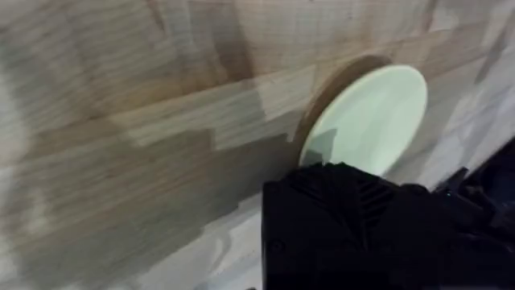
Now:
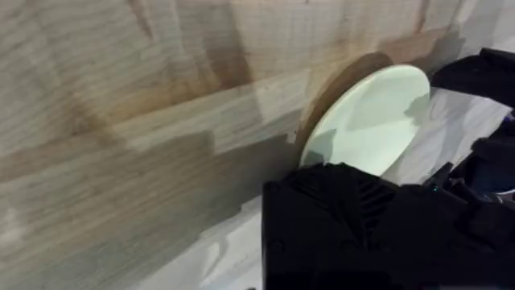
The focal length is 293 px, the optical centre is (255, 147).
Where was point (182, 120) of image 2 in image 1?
[191, 110]
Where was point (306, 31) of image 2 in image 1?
[311, 28]
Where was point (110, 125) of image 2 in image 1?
[124, 111]
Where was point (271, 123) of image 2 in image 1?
[277, 117]
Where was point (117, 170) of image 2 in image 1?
[131, 155]
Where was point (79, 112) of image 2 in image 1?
[97, 98]
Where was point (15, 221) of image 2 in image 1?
[38, 197]
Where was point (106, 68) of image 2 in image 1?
[123, 57]
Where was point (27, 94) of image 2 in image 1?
[53, 79]
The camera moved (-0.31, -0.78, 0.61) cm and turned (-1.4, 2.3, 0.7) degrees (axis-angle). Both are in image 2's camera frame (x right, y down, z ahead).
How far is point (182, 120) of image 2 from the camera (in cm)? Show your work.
Same point in image 1: (191, 110)
Lens distortion: small
With the camera's turn undone = (191, 110) rotated by (1.4, -2.3, -0.7) degrees = (178, 103)
Shift in y = 103 - 120 = -17 px
Pixels from centre = 103 - 147 = -44 px
Depth = (focal length * move down - pixels from centre * move ahead) / shift = (293 * (-0.78) - (-44) * 0.61) / (-17) = (-228.54 - (-26.84)) / (-17) = -201.7 / (-17) = 11.9 cm
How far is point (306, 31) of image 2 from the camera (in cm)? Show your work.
Same point in image 1: (311, 28)
Lens distortion: small
With the camera's turn undone = (311, 28) rotated by (1.4, -2.3, -0.7) degrees = (298, 20)
Shift in y = 20 - 31 = -11 px
Pixels from centre = 20 - 147 = -127 px
Depth = (focal length * move down - pixels from centre * move ahead) / shift = (293 * (-0.78) - (-127) * 0.61) / (-11) = (-228.54 - (-77.47)) / (-11) = -151.07 / (-11) = 13.7 cm
